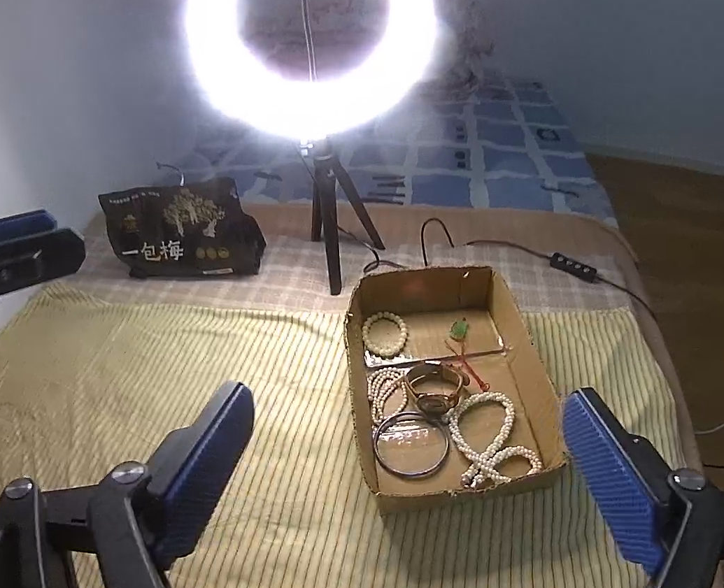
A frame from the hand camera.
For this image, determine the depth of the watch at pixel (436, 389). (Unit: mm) 437
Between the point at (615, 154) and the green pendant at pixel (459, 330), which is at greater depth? point at (615, 154)
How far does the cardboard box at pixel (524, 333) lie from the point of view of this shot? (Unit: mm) 415
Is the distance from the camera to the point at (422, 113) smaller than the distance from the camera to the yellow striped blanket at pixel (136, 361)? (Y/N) N.
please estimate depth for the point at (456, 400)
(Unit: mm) 407
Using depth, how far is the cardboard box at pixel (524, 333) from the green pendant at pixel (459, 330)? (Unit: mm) 88
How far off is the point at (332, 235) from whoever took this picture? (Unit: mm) 555
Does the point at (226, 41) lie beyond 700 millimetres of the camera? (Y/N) N.
